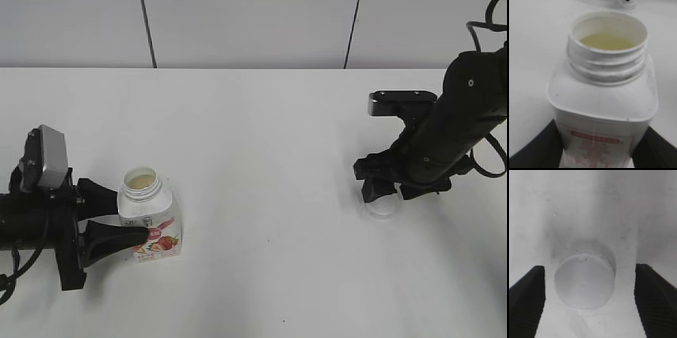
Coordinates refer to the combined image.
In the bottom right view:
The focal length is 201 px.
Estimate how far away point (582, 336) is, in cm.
14.5
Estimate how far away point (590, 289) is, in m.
0.139
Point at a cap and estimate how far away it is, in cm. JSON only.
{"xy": [585, 279], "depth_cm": 13.7}
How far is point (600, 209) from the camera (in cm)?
13.0
